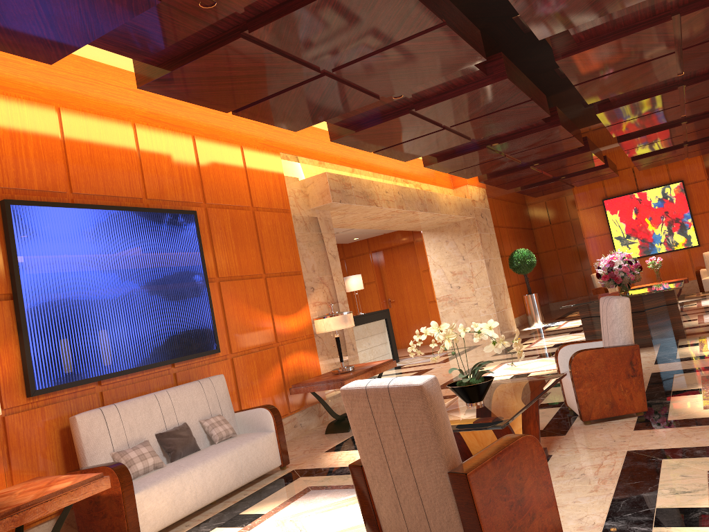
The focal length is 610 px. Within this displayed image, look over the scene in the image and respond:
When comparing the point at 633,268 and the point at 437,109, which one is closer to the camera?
the point at 437,109

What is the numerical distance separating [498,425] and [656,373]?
3.92m

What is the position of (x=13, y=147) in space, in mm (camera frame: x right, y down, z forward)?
(-2629, -726, 4731)

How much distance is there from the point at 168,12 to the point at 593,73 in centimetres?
466

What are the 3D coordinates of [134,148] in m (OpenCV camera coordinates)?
(-2.08, -0.88, 5.80)

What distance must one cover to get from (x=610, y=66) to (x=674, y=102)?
113 inches

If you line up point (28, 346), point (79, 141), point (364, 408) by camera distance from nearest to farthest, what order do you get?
point (364, 408), point (28, 346), point (79, 141)

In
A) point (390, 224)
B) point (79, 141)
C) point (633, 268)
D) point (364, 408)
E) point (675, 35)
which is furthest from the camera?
point (390, 224)

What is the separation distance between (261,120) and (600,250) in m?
13.2

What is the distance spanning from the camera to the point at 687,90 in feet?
27.0

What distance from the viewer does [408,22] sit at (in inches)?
178

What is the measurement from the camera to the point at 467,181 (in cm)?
1365

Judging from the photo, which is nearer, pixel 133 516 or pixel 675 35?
pixel 133 516

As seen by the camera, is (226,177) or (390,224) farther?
(390,224)

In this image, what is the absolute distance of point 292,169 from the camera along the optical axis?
8.21m

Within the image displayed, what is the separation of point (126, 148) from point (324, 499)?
3.56 m

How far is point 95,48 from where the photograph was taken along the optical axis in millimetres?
5719

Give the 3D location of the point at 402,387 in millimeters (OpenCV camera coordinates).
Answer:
(204, 620, 2605)

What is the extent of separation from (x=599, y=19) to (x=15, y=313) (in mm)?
5341

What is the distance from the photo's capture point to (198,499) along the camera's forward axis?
4567mm

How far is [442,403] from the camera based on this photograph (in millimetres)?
2575

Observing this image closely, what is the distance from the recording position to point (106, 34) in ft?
13.3

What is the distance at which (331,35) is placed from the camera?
450cm
